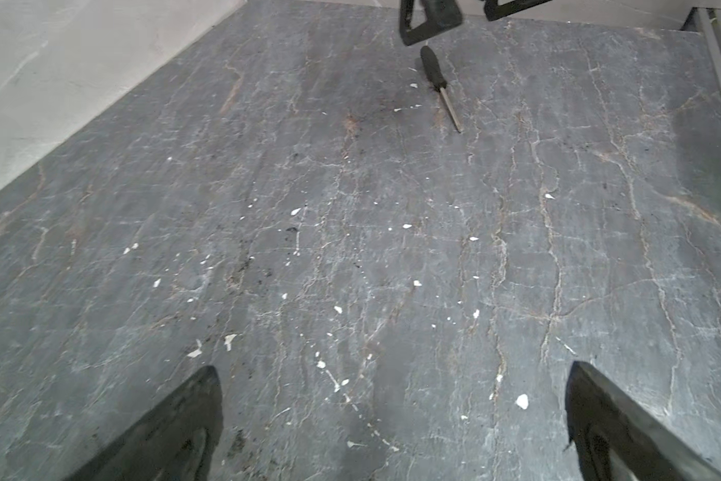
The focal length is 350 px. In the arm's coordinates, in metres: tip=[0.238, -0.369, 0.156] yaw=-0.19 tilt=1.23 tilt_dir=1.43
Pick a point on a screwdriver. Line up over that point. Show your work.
Screwdriver: at (431, 66)
Going straight down, the gripper lands at: (426, 470)
Offset right in the image ≈ 0.035 m
Offset up in the image ≈ 0.367 m
Image right, in the arm's axes = (cos(yaw), sin(yaw)) = (cos(-0.19), sin(-0.19)) = (0.982, -0.189)
Image up, in the arm's axes = (-sin(yaw), cos(yaw)) = (0.189, 0.982)
Move = offset right × image right + offset up × image up = 0.035 × (0.982, -0.189) + 0.367 × (0.189, 0.982) = (0.104, 0.354) m
Goal = tip + move = (0.238, -0.369) + (0.104, 0.354) = (0.342, -0.015) m
Length of the move = √(0.104² + 0.354²) = 0.369 m
Lined up before moving (within 0.02 m)? 0.369 ≥ 0.02, so no
